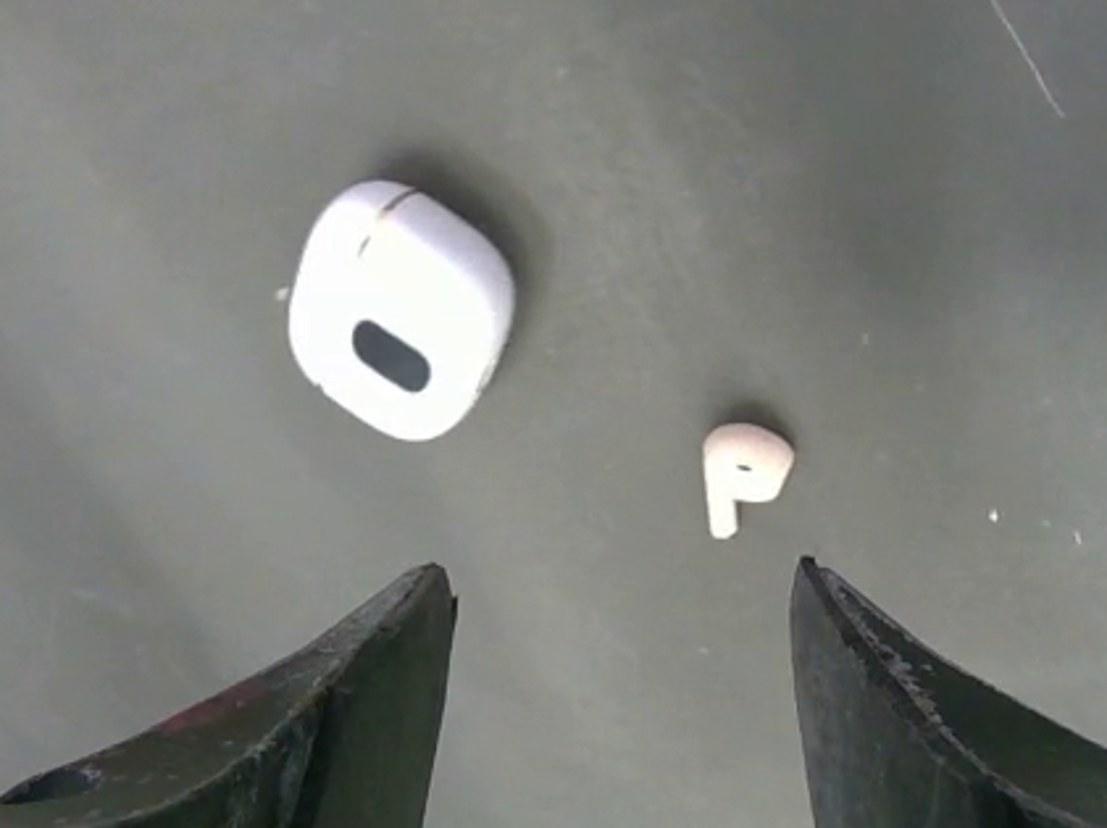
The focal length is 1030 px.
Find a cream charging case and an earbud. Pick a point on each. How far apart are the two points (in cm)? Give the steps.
Cream charging case: pixel (398, 293), depth ~ 20.2 cm
Earbud: pixel (748, 463), depth ~ 20.3 cm
Offset in the image plane ~ 7.6 cm
Depth offset = 20.3 - 20.2 = 0.1 cm
Distance = sqrt(offset in the image plane**2 + depth offset**2) = sqrt(7.6**2 + 0.1**2) = 7.6 cm
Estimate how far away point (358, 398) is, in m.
0.221
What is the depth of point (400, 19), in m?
0.196
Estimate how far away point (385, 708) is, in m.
0.106
